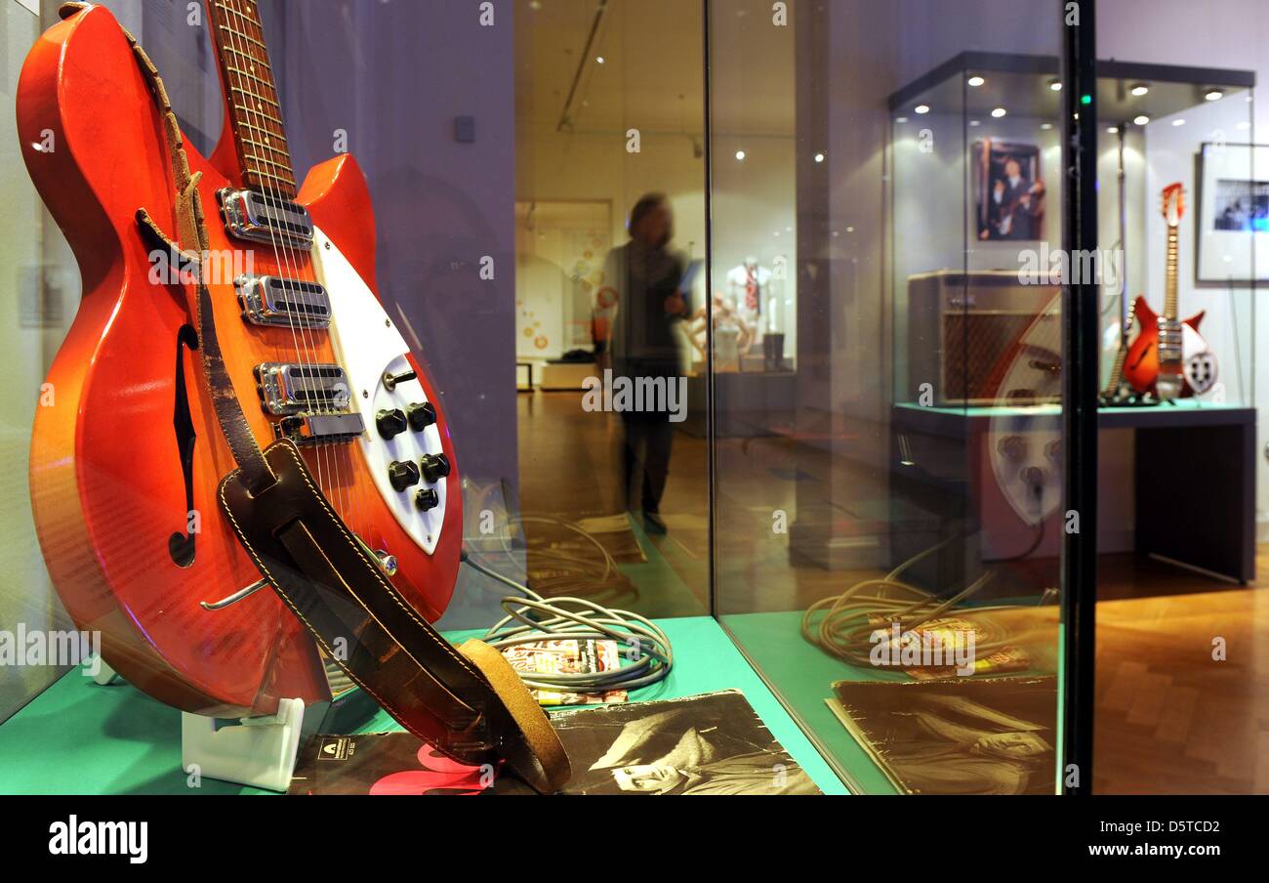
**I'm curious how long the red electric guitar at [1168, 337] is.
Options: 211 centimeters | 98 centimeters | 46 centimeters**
98 centimeters

